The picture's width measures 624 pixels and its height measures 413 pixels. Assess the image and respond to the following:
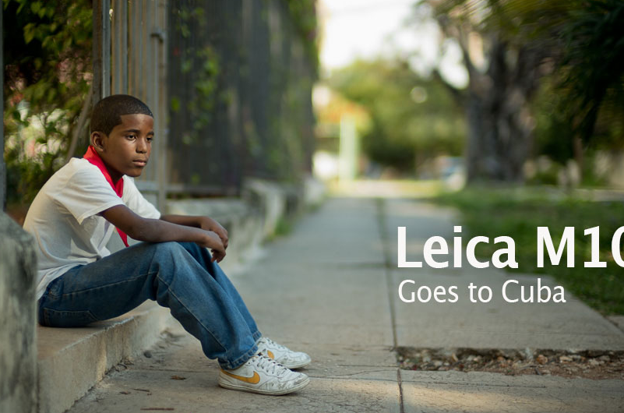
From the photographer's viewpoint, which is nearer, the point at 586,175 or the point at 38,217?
the point at 38,217

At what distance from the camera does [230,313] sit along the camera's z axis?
2801 mm

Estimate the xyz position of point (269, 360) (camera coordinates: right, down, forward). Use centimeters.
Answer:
(-18, 65, 292)

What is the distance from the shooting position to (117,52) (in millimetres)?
3729

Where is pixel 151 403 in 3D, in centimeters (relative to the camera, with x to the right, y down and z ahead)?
(-65, 79, 276)

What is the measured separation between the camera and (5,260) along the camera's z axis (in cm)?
212

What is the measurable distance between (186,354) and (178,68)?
2.41 metres

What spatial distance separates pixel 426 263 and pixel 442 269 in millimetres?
280

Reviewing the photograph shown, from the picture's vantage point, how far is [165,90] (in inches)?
178

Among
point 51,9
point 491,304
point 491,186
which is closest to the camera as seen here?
point 51,9

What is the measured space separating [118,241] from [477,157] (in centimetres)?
1742

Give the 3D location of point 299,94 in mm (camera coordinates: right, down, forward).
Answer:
(-243, -2172, 13317)

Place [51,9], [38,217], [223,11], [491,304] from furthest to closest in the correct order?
[223,11] > [491,304] > [51,9] > [38,217]

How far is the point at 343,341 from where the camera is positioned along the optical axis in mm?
3905

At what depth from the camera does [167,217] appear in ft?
10.9

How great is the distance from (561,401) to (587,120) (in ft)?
9.71

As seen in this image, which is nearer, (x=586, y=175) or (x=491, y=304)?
(x=491, y=304)

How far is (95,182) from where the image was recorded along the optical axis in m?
2.72

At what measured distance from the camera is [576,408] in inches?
111

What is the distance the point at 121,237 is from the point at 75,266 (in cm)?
28

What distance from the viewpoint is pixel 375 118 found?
164 ft

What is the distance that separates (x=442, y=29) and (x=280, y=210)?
11.6 metres
